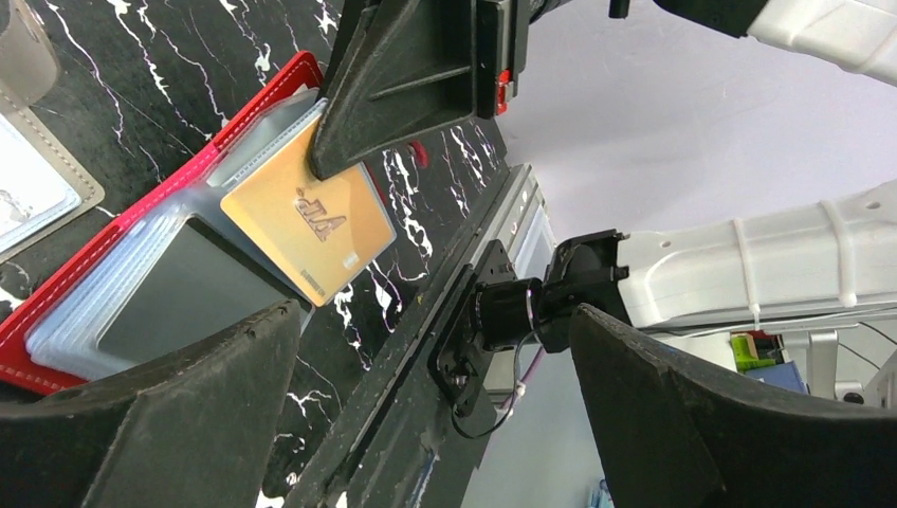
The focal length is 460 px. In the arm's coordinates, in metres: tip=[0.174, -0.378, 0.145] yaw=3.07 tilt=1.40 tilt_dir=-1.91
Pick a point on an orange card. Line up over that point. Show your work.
Orange card: at (306, 228)
Where the gripper would land: (198, 351)
Offset right in the image ≈ -0.003 m
Offset up in the image ≈ 0.045 m
Image right, in the arm's axes = (cos(yaw), sin(yaw)) = (cos(3.07), sin(3.07)) = (-0.997, 0.072)
Image up, in the arm's axes = (-sin(yaw), cos(yaw)) = (-0.072, -0.997)
Move = offset right × image right + offset up × image up = -0.003 × (-0.997, 0.072) + 0.045 × (-0.072, -0.997) = (0.000, -0.045) m
Target = tip + move = (0.174, -0.378) + (0.000, -0.045) = (0.174, -0.423) m
Distance to move = √(0.000² + (-0.045)²) = 0.045 m
Lined up before moving (within 0.02 m)? 0.045 ≥ 0.02, so no
